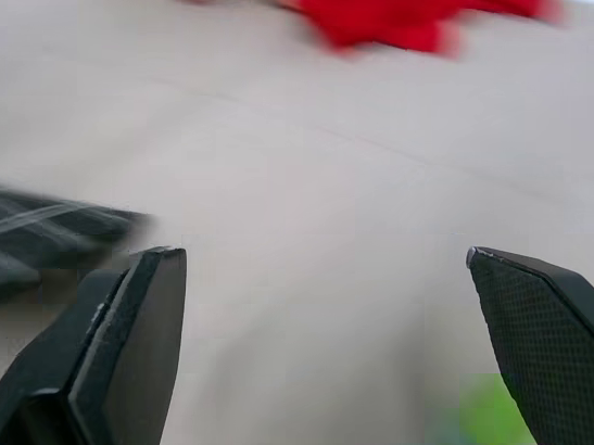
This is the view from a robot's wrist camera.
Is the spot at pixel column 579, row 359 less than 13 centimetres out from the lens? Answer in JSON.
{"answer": true}

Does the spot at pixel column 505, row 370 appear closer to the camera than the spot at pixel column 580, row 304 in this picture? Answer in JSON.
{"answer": false}

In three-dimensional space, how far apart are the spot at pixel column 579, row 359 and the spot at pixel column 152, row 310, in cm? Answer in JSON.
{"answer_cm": 6.8}

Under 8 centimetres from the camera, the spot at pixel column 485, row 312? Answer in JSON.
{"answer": false}

